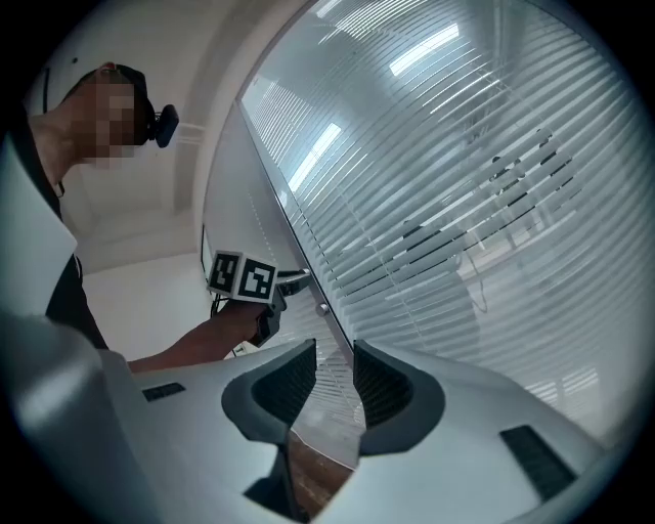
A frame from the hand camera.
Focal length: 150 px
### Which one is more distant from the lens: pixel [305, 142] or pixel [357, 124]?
pixel [305, 142]

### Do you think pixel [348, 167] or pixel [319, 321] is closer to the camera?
pixel [348, 167]

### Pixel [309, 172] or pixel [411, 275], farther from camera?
pixel [309, 172]

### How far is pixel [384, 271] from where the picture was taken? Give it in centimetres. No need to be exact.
26

